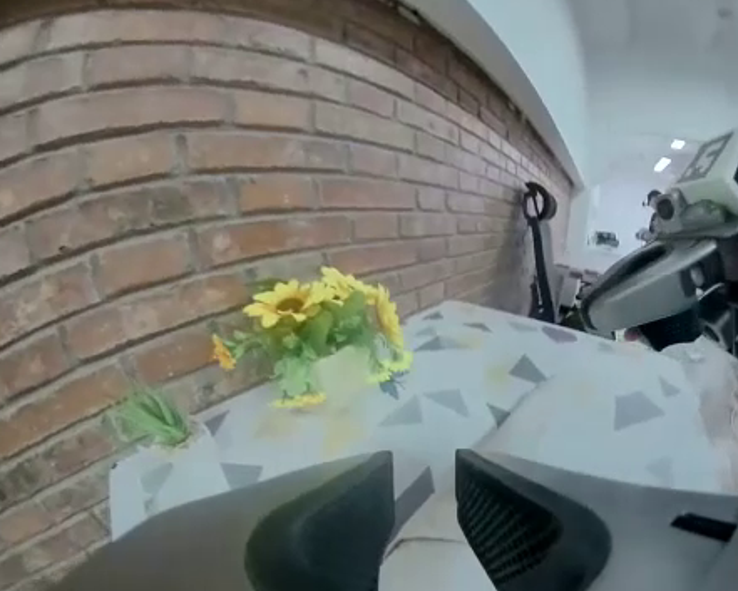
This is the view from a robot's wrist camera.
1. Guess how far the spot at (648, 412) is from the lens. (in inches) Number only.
7.6
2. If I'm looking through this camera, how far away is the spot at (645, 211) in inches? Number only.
67.0
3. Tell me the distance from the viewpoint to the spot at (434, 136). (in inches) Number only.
21.2
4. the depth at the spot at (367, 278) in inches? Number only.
19.3
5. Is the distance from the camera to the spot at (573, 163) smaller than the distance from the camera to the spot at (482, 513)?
Nope
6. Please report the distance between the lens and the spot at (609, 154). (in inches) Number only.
63.6
